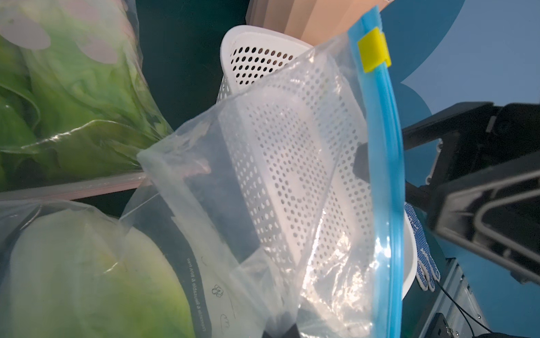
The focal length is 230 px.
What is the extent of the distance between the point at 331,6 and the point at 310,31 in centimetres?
3.9

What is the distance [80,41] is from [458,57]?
645mm

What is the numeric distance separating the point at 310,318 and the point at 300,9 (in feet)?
1.149

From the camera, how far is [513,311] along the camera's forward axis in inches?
19.85

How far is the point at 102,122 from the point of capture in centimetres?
16.2

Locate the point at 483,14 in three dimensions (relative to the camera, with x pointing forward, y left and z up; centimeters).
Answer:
(46.3, -42.3, 28.3)

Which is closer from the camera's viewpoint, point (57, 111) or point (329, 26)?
point (57, 111)

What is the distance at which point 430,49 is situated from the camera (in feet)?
1.740

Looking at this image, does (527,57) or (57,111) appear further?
(527,57)

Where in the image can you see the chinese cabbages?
(79, 286)

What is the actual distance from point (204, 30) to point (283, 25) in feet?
0.387

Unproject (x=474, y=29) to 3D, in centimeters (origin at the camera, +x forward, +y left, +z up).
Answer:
(47.5, -41.7, 26.4)

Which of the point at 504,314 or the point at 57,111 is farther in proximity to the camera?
the point at 504,314

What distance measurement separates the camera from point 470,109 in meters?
0.126

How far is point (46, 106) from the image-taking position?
146mm

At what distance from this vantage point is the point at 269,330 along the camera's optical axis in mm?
76

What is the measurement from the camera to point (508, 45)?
445mm

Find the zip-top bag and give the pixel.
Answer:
(274,214)

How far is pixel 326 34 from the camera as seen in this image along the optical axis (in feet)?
1.135
